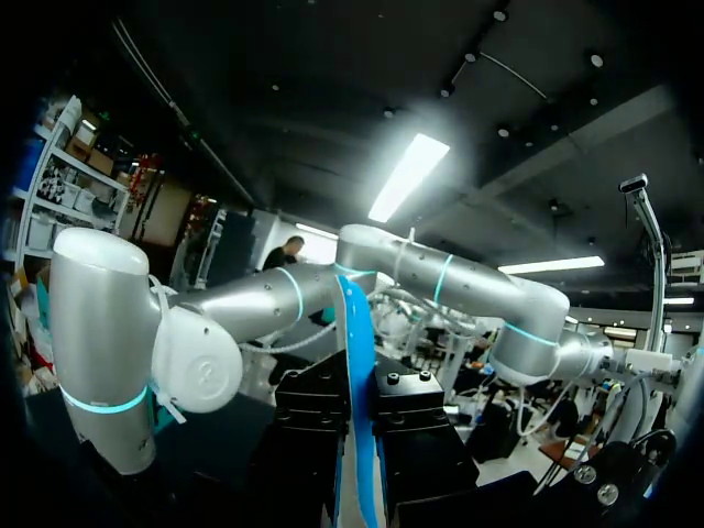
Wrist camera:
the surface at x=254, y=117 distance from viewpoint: 235.8 centimetres
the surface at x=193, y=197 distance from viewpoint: 343.1 centimetres
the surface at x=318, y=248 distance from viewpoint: 479.6 centimetres
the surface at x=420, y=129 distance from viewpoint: 200.2 centimetres
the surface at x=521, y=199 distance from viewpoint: 234.3 centimetres
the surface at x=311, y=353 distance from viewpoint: 146.2 centimetres
